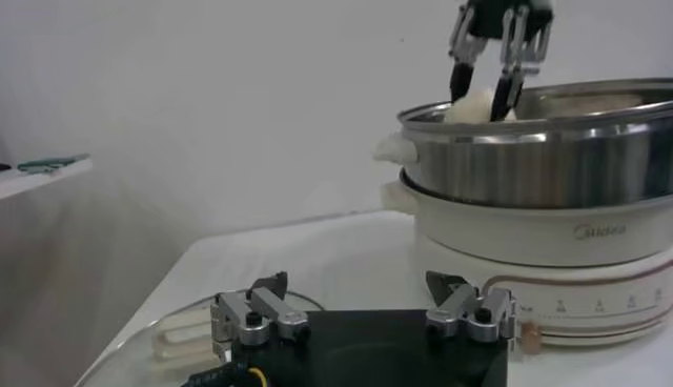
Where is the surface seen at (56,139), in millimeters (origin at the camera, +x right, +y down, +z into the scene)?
(-551, -112, 664)

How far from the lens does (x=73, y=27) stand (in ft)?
1.99

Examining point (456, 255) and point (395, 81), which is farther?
point (395, 81)

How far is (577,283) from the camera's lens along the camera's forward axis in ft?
0.96

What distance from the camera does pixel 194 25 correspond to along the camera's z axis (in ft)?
2.01

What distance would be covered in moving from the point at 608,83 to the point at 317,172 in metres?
0.48

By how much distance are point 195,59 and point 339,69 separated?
266 millimetres

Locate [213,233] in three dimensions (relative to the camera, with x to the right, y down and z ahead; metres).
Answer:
(-0.271, 0.080, 0.744)

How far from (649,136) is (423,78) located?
45.3cm

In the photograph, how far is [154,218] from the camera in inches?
28.54

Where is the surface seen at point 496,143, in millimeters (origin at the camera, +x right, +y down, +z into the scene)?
(127, -43, 278)

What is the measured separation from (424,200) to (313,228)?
1.228ft

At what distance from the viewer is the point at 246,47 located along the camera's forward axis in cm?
62.8

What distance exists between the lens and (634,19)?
64.3cm

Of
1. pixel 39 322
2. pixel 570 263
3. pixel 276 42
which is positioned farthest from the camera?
pixel 39 322

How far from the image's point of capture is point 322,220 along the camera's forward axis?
2.407 ft

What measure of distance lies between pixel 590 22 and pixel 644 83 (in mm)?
344

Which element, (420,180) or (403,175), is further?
(403,175)

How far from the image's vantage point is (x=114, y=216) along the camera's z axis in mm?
718

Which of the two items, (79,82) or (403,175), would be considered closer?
(403,175)

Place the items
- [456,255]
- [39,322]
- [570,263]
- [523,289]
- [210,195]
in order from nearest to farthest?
[570,263]
[523,289]
[456,255]
[210,195]
[39,322]

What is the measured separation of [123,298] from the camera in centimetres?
78.0

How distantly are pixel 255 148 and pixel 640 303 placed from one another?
2.007ft
